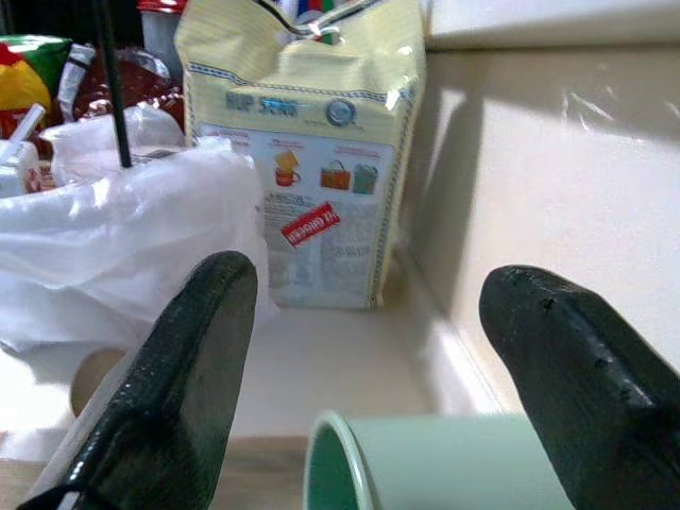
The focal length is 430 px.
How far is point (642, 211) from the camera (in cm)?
14.0
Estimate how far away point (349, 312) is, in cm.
35.4
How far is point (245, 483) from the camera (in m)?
0.205
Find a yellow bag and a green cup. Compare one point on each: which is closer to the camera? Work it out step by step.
Yellow bag: at (308, 159), depth ≈ 28.2 cm
Green cup: at (446, 463), depth ≈ 13.3 cm
Depths: 13.3 < 28.2
Closer: green cup
